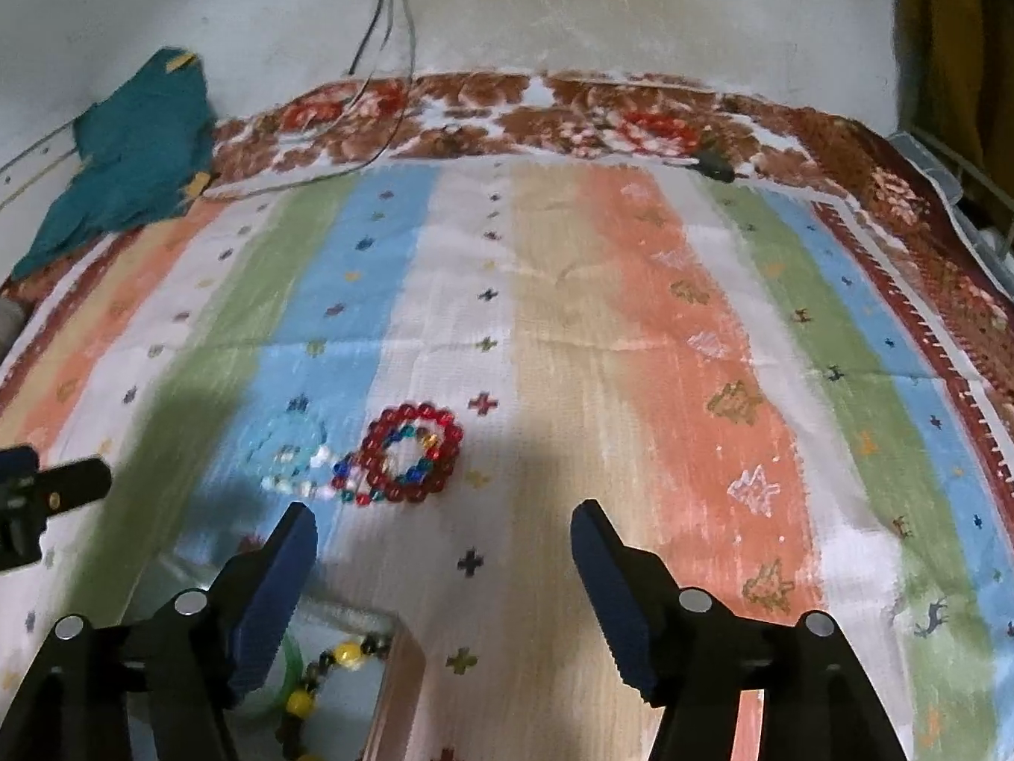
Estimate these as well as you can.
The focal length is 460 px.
1. How wide is the jewelry at x=367, y=476, for grasping purposes? A rough figure will do.
8 centimetres
2. In this image, which is closer: the teal cloth or the jewelry at x=367, y=476?
the jewelry
